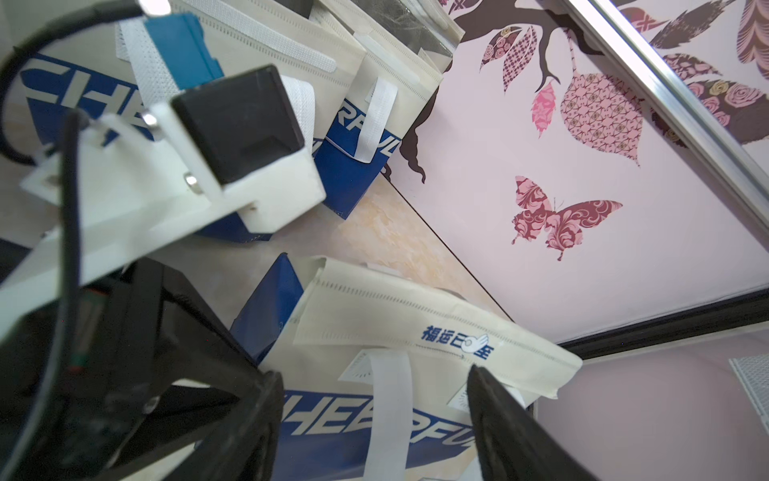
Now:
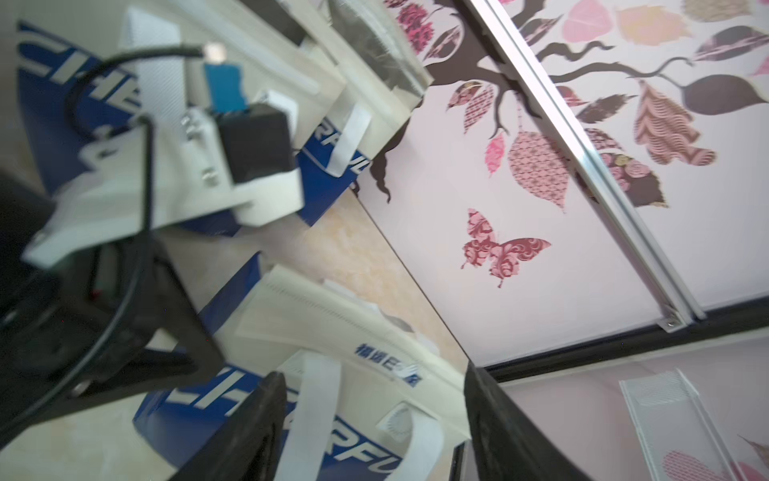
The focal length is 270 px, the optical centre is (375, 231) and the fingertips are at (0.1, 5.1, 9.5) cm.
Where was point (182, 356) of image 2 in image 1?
[227, 394]
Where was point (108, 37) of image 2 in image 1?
[106, 49]
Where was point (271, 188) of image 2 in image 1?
[277, 179]
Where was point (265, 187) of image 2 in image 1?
[268, 180]
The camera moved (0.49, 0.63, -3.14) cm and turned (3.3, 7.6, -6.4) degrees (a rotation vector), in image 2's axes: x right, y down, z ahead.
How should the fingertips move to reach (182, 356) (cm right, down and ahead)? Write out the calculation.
Same point in image 1: (227, 394)
Lens distortion: small
Without the rotation = (227, 394) rotated by (-3.3, -7.6, 6.4) degrees = (148, 411)
Parallax in y = 411 - 356 = 55 px
Pixels from centre = 411 - 231 = 180 px
Depth = (focal length * move down - pixels from centre * move ahead) / parallax = (270 * 0.63 - 180 * (-3.14)) / 55 = (170.1 - (-565.2)) / 55 = 735.3 / 55 = 13.4 cm
Right of the camera ~ -9.6 cm
Down from the camera ~ 5.8 cm
Offset = (right, down, depth) - fingertips = (-9.6, 5.8, 13.4) - (0.1, 5.1, 9.5) = (-9.7, 0.7, 3.9) cm
Between the fingers? no
